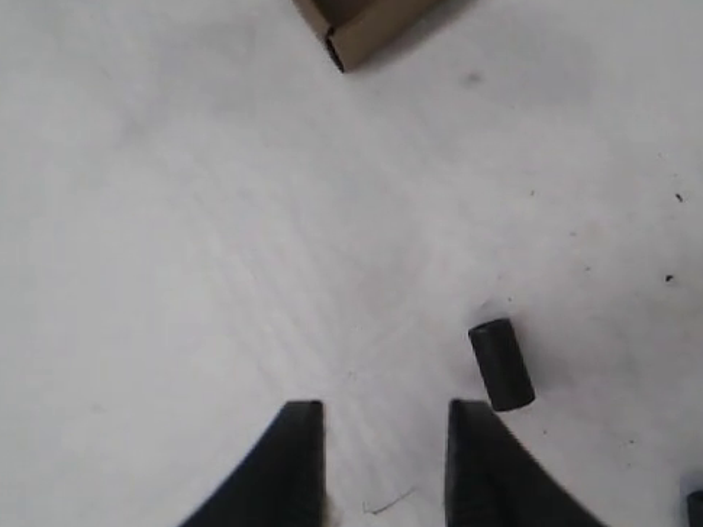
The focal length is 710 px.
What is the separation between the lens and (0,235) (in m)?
0.309

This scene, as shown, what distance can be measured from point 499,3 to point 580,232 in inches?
3.85

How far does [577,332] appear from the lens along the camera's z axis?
28.9cm

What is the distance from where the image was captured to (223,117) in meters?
0.298

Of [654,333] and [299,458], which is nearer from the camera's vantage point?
[299,458]

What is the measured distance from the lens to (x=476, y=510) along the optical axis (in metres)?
0.093

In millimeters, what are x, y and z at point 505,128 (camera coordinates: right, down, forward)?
(62, -55, 288)

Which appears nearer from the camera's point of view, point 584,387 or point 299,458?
point 299,458

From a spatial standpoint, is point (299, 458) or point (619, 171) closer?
point (299, 458)

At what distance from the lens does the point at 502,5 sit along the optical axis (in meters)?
0.286

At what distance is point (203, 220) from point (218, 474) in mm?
107

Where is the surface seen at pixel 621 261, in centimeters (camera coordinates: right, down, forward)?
(10.9, -0.1, 28.6)

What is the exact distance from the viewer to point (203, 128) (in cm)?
29.9

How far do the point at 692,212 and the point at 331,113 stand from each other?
0.494 ft

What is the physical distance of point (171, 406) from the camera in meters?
0.307

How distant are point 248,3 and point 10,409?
0.649ft

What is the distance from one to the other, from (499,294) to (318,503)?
0.640 ft

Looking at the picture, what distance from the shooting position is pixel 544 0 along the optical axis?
0.933ft

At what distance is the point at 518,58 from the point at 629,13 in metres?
0.047

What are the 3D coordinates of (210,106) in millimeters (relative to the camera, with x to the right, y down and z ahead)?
(-58, -65, 298)

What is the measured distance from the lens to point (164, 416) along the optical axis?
1.008 ft
